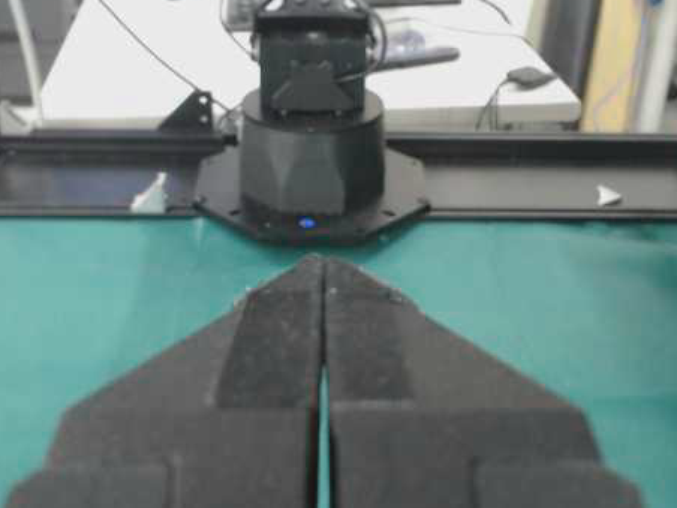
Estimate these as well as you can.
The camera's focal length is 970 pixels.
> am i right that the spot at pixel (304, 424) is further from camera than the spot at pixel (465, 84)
no
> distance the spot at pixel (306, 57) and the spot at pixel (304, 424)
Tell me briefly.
27 inches
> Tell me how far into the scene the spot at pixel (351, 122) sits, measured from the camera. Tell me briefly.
It's 31 inches away.
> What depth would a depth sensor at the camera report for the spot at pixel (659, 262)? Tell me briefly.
Depth: 31 inches.
